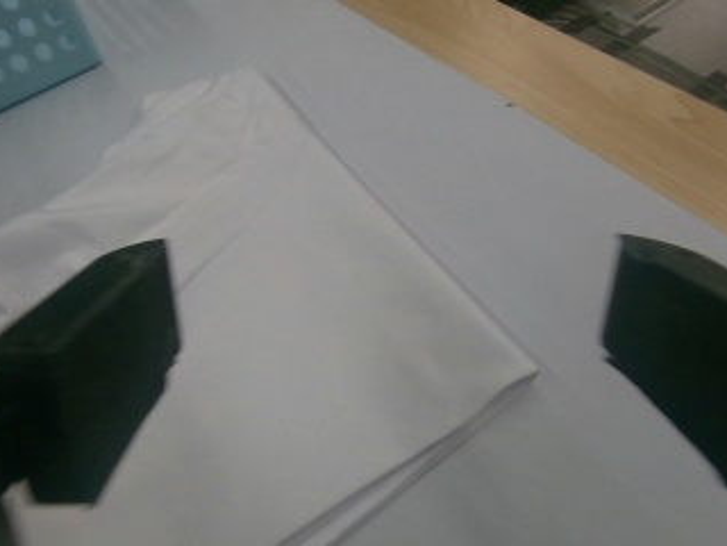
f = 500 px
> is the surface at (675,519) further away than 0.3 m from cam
No
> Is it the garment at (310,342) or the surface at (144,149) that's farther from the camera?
That would be the surface at (144,149).
